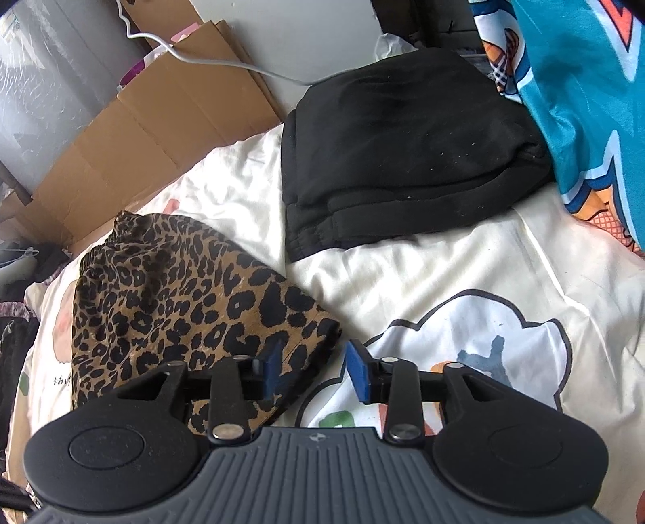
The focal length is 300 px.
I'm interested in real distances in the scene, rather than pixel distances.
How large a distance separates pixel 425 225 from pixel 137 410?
19.6 centimetres

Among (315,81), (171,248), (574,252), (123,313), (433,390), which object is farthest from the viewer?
(315,81)

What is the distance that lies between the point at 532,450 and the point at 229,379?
8.0 centimetres

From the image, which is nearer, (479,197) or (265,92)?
(479,197)

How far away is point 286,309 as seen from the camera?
0.21 metres

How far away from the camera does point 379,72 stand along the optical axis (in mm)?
304

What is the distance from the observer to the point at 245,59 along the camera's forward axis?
361 millimetres

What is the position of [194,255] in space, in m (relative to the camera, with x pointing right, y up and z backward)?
(-0.131, 0.008, -0.287)

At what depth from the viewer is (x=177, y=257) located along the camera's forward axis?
31.2cm

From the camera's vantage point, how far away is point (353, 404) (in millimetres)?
161

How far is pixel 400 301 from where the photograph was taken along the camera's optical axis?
19.0cm

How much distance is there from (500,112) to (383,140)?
0.11 metres

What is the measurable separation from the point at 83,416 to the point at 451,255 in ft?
0.68

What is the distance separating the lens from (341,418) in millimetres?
160

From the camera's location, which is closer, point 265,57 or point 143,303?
point 143,303

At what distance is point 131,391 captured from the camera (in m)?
0.07

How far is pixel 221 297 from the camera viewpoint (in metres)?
0.24

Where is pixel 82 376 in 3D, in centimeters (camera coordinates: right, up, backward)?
(-28.2, -13.2, -24.9)

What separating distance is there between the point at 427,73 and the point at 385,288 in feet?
0.86

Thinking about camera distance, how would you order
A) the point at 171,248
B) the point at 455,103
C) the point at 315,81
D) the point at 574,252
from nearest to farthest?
1. the point at 574,252
2. the point at 455,103
3. the point at 171,248
4. the point at 315,81

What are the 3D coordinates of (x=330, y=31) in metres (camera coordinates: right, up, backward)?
(0.014, 0.337, -0.344)

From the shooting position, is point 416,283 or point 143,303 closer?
point 416,283

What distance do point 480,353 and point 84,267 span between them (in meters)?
0.49
